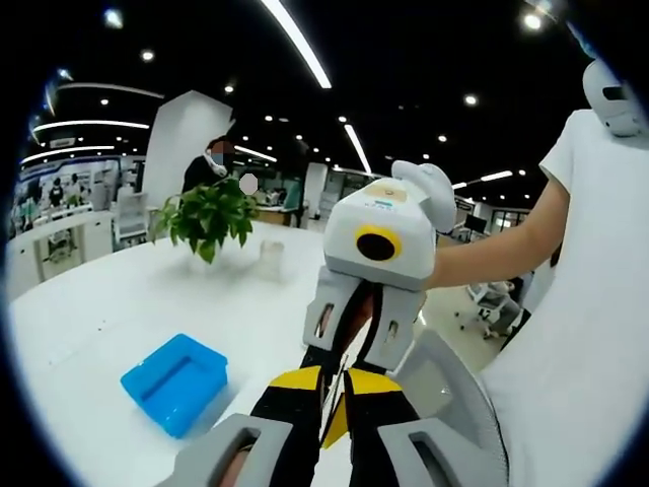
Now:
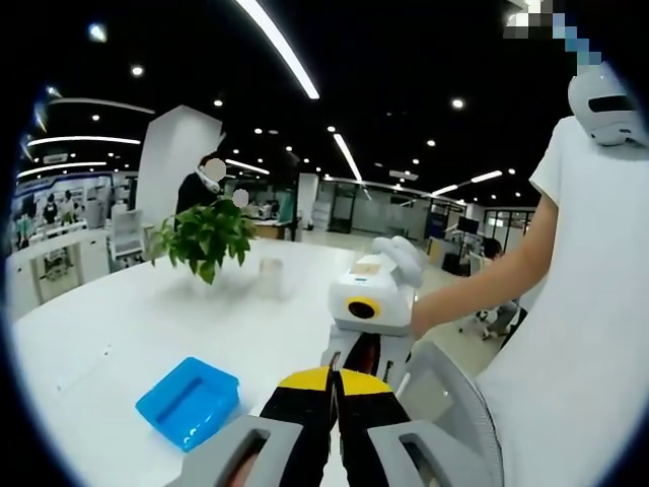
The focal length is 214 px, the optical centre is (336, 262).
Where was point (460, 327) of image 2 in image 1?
[462, 324]
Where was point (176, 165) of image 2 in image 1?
[184, 150]
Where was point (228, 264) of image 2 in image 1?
[229, 244]
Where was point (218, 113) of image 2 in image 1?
[229, 99]
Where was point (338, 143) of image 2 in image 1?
[348, 134]
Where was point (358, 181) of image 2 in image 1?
[367, 173]
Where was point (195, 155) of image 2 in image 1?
[203, 140]
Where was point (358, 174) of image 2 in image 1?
[368, 166]
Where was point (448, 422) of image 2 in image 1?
[449, 418]
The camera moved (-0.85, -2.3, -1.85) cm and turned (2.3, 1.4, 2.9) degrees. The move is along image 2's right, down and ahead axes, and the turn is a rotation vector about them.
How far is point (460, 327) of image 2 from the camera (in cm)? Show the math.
Match in image 1: (462, 324)
Lens distortion: too large to triangulate
Depth by eye ~ 225.3 cm
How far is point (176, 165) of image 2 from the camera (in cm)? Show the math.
Match in image 1: (184, 150)
Lens distortion: too large to triangulate
Depth by eye ~ 238.5 cm
